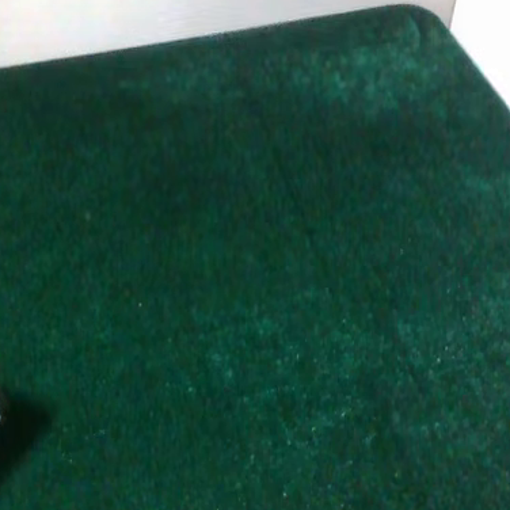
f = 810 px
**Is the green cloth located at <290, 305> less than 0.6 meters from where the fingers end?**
Yes

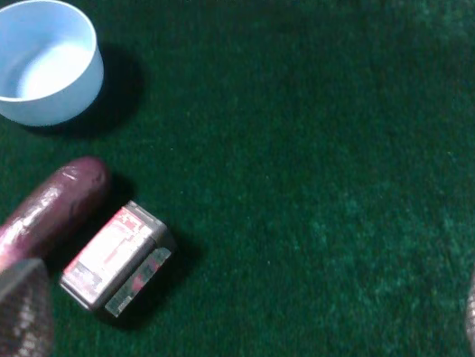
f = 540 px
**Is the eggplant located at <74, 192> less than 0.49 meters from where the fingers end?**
Yes

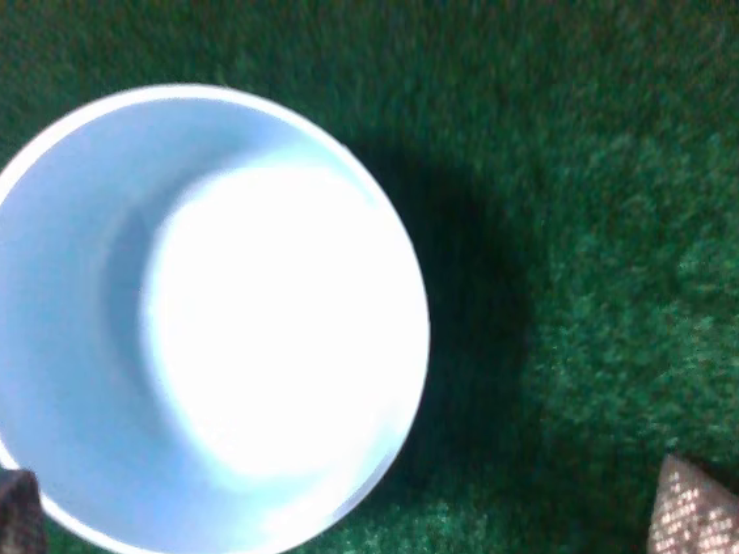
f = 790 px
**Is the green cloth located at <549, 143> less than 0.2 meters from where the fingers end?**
Yes

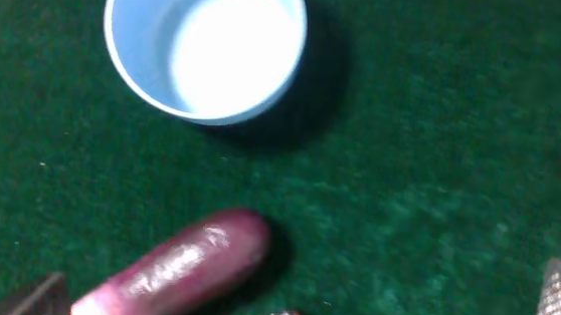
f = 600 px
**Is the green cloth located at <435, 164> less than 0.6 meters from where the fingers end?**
Yes

